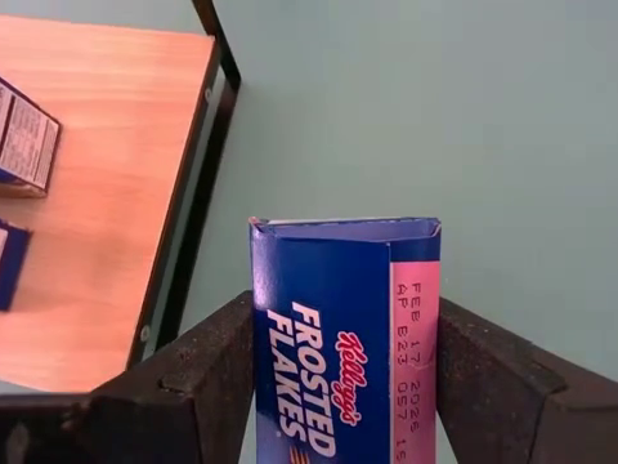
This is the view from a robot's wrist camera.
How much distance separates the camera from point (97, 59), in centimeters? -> That's 24.3 centimeters.
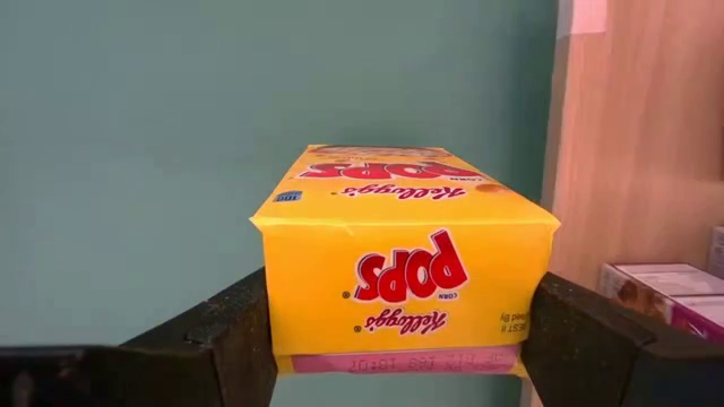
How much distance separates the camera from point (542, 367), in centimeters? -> That's 8.2 centimeters.
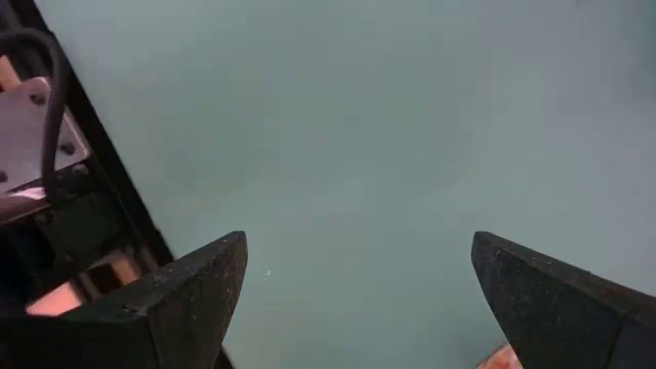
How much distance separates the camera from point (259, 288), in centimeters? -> That's 25.2 centimeters.
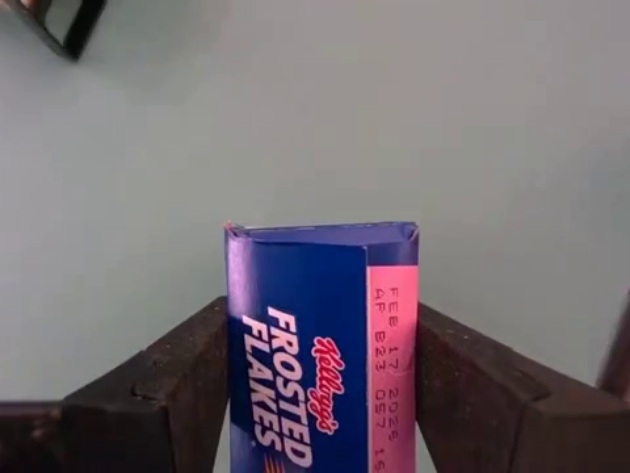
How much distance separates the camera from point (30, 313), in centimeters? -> That's 20.6 centimeters.
